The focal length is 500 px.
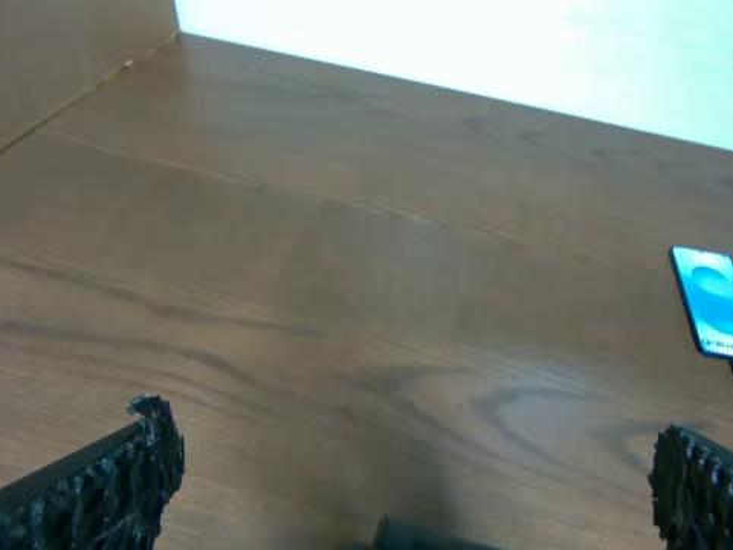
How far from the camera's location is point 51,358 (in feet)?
1.44

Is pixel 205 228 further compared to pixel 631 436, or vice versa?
pixel 205 228

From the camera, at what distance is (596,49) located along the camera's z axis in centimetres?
70.1

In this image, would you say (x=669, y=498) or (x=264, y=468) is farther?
(x=264, y=468)

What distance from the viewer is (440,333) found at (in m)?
0.47

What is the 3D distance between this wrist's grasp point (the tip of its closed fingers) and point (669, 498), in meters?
0.05

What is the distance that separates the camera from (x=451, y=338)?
0.47 m

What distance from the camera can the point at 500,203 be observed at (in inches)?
23.92

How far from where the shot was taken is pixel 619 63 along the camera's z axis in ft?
2.31

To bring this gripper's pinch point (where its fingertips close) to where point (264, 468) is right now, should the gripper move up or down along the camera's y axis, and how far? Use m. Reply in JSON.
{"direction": "down", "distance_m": 0.111}

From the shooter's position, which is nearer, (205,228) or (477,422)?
(477,422)

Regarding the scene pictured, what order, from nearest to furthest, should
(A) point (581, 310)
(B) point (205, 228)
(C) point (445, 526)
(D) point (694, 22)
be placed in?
(C) point (445, 526), (A) point (581, 310), (B) point (205, 228), (D) point (694, 22)

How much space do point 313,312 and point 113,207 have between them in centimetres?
26.3

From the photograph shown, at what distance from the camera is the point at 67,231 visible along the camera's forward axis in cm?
53.8

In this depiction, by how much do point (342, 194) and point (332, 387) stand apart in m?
0.26

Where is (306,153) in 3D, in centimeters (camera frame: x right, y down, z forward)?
(-7.6, -15.8, 65.7)

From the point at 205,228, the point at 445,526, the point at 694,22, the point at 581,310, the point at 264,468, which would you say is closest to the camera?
the point at 445,526

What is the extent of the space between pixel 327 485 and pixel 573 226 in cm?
41.4

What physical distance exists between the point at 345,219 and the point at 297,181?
0.09 m

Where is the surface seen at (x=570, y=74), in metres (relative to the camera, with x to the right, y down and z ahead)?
(0.315, -0.311, 0.736)

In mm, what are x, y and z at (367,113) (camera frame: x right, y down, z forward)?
(3, -237, 735)

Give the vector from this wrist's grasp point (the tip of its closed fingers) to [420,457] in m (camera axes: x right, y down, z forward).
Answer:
(0.034, 0.110, 0.294)

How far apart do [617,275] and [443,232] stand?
0.20m

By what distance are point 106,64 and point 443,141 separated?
48.9 cm

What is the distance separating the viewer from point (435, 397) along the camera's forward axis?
0.42 meters

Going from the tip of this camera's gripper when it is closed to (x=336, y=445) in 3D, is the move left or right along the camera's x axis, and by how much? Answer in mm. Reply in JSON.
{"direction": "left", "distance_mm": 32}

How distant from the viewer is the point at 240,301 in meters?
0.49
